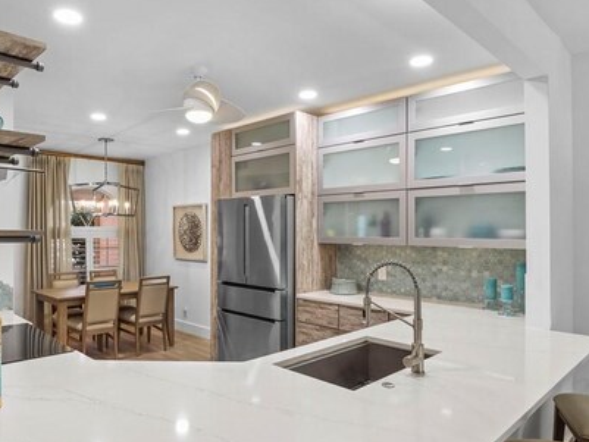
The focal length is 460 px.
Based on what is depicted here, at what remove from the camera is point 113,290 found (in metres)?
4.58

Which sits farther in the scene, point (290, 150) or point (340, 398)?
point (290, 150)

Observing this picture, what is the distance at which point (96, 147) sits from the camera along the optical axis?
5.69 metres

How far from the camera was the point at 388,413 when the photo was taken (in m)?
1.28

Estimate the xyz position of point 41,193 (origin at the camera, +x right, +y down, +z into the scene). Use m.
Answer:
(-3.28, -0.36, 5.69)

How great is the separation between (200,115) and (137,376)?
1564 millimetres

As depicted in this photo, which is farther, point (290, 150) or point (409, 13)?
point (290, 150)

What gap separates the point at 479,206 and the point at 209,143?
339 cm

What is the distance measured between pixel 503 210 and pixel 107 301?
3687 millimetres

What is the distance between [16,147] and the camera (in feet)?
4.27

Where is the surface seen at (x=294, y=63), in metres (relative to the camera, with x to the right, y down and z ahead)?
(-0.01, -1.01, 2.99)

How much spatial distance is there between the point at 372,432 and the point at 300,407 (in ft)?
0.72

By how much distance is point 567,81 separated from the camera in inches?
113

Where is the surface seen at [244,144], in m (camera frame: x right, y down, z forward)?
(-0.51, -0.75, 4.56)

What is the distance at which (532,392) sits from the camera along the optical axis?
1.51 meters

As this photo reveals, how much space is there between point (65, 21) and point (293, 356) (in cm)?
197

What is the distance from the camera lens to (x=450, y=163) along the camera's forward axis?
3425mm

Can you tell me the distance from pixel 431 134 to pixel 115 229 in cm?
481

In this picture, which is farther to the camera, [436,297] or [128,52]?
[436,297]

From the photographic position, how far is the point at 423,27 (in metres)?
2.52

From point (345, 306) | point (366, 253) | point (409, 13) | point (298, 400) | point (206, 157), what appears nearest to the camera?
point (298, 400)

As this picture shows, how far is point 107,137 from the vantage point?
510 cm

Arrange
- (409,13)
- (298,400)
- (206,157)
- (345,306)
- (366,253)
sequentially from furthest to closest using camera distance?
(206,157) → (366,253) → (345,306) → (409,13) → (298,400)
